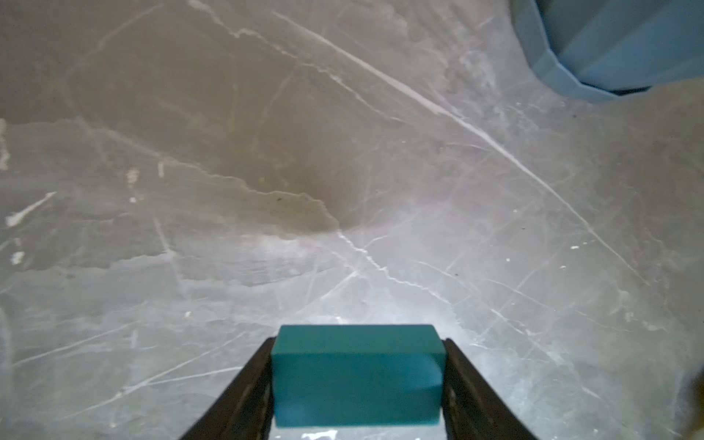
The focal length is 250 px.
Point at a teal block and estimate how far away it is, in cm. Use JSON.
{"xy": [353, 374], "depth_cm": 8.1}
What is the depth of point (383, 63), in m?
0.165
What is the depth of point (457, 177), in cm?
17.6
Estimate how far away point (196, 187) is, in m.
0.153
